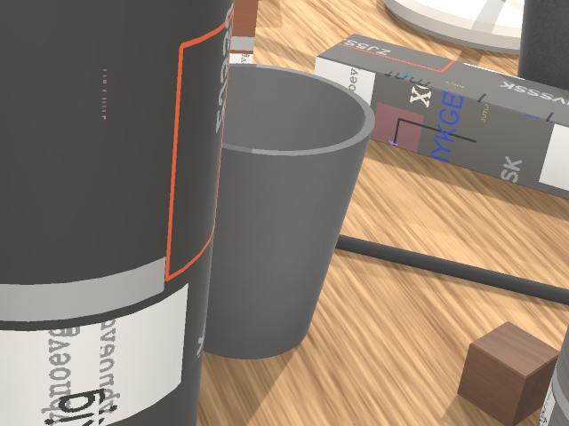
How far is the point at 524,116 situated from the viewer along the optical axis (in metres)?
0.439

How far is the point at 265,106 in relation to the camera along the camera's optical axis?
33.1cm

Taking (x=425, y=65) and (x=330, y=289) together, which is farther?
(x=425, y=65)

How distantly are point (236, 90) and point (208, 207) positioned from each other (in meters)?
0.109

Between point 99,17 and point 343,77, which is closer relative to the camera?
point 99,17

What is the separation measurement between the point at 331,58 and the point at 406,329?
0.178 metres

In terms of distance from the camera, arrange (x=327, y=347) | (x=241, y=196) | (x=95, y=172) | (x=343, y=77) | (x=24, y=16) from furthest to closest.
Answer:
(x=343, y=77) > (x=327, y=347) > (x=241, y=196) > (x=95, y=172) > (x=24, y=16)

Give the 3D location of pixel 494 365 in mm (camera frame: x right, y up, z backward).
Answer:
(65, -47, -297)

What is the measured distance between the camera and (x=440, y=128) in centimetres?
46.0

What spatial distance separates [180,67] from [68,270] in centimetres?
4.8

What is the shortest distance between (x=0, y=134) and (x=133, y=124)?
2.5cm

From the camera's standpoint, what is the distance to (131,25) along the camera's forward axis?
179 mm

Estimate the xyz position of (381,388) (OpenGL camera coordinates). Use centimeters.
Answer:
(3.2, -5.7, -31.1)

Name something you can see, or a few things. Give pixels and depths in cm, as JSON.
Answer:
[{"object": "cup", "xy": [279, 204], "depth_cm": 27.9}]

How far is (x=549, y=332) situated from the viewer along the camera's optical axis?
1.147ft

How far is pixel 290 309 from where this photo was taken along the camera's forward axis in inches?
12.14

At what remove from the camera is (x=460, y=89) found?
456 millimetres

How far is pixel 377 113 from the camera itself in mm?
472
